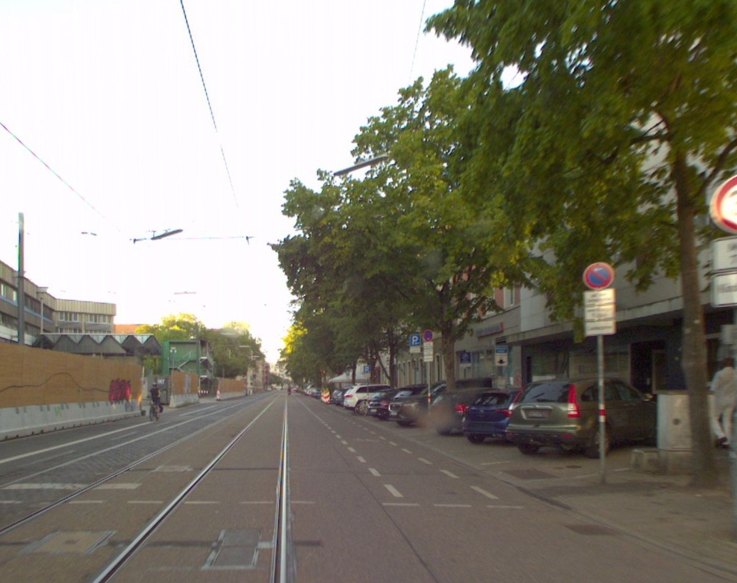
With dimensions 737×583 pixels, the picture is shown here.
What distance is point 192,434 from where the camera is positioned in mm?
18766

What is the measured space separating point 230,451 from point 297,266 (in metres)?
11.2

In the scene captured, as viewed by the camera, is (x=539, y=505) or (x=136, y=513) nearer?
(x=136, y=513)

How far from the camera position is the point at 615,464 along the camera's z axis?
1179cm

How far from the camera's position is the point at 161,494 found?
26.5 feet

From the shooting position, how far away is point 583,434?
40.6 feet

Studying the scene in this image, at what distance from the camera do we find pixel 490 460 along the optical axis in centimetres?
1318

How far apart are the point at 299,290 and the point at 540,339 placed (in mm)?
9530

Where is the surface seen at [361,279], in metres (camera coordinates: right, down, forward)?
(-0.38, -0.35, 21.83)

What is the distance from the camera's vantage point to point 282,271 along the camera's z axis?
76.2 ft

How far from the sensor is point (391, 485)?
371 inches

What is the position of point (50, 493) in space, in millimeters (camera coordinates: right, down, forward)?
(-4688, 2878, 7955)

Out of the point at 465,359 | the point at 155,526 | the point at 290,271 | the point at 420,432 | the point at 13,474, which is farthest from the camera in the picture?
the point at 465,359

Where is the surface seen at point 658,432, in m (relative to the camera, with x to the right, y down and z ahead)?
(4.76, 2.37, 10.58)

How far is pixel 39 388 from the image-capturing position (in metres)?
19.8

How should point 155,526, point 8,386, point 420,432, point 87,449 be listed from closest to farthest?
point 155,526, point 87,449, point 8,386, point 420,432

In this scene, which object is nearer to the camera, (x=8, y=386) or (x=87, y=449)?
(x=87, y=449)

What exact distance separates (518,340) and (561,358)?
4.13 metres

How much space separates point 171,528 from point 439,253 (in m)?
15.8

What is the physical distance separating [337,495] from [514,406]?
620 cm

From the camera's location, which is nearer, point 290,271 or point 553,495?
point 553,495

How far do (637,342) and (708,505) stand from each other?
40.3 feet

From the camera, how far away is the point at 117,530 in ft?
19.7
